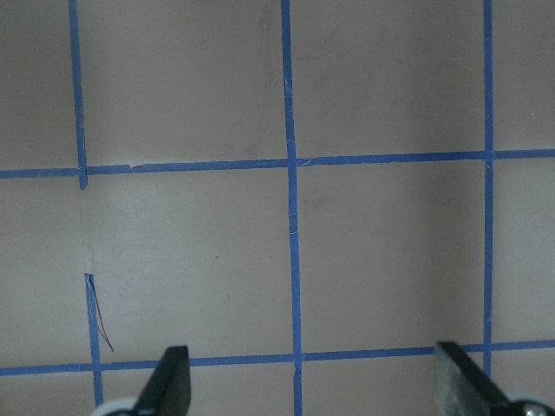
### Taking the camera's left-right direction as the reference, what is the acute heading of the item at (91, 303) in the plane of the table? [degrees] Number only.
88

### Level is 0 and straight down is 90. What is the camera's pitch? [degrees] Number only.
85

